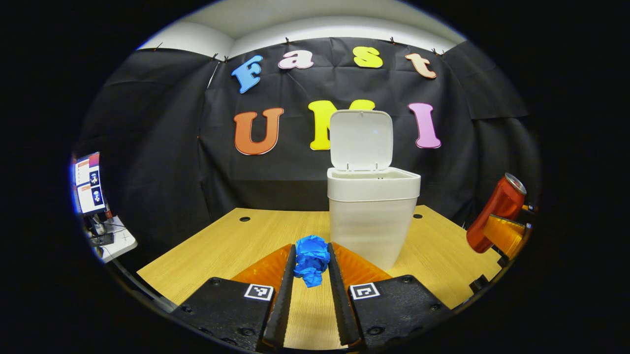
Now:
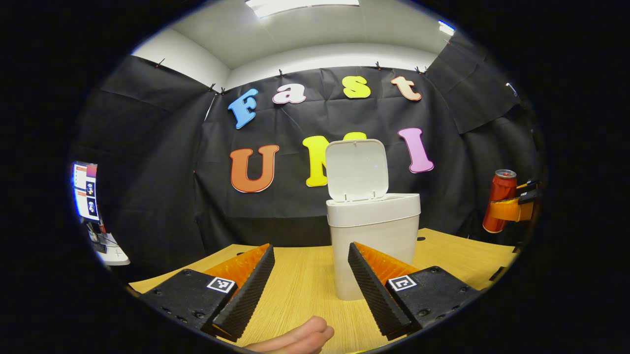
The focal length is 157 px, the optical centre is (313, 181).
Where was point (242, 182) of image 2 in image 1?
[246, 145]
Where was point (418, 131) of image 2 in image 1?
[429, 107]
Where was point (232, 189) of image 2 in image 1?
[236, 152]
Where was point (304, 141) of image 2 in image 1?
[310, 105]
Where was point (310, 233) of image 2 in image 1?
[312, 196]
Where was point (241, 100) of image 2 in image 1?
[246, 66]
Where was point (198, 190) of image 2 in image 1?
[201, 156]
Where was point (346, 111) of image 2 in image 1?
[356, 78]
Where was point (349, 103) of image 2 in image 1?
[359, 71]
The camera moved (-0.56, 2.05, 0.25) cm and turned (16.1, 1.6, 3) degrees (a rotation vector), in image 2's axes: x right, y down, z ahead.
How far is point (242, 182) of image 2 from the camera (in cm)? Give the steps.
Match in image 1: (246, 145)
Lens distortion: too large to triangulate
Depth by eye ≈ 76.9 cm
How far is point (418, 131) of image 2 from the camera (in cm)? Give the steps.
Match in image 1: (429, 107)
Lens distortion: too large to triangulate
Depth by eye ≈ 72.9 cm
